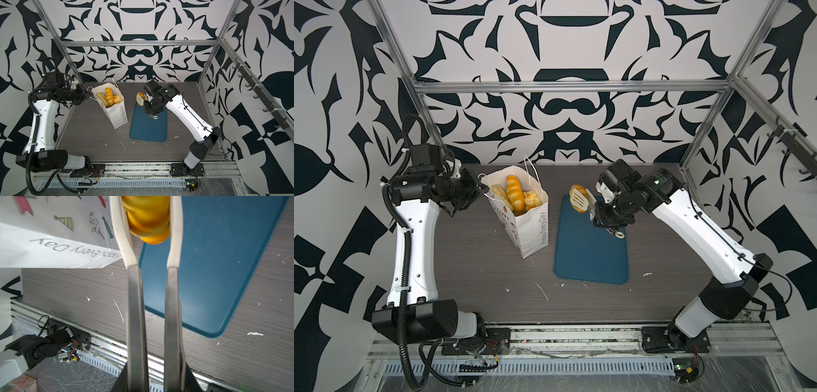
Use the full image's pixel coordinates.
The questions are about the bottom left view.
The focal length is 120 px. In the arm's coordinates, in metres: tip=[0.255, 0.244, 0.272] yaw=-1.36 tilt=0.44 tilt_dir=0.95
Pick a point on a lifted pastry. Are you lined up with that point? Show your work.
Lifted pastry: pixel (146, 204)
Spot straight below the gripper: (183, 293)
Gap right in the image ≈ -0.008 m
Gap up in the image ≈ 0.105 m
Image right, in the arm's axes = (cos(yaw), sin(yaw)) = (cos(-1.36), sin(-1.36)) = (0.209, -0.978)
Image up, in the arm's axes = (-sin(yaw), cos(yaw)) = (0.978, 0.209)
Move = gap right · image right + gap up · image up = -0.008 · (0.209, -0.978) + 0.105 · (0.978, 0.209) = (0.101, 0.030) m
New position = tip + move = (0.255, 0.244) + (0.101, 0.030) = (0.356, 0.274) m
Length of the move = √(0.101² + 0.030²) = 0.105 m
Lined up (within 0.02 m)? 0.105 ≥ 0.02, so no
